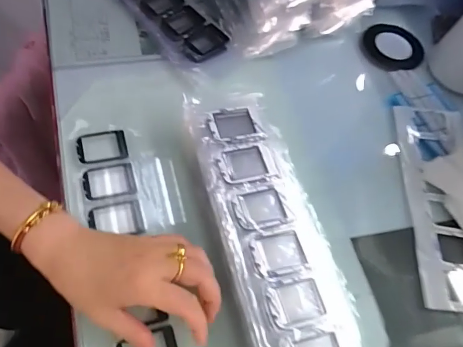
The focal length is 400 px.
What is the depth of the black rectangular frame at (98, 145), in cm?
40.6
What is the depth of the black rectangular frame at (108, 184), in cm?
39.3
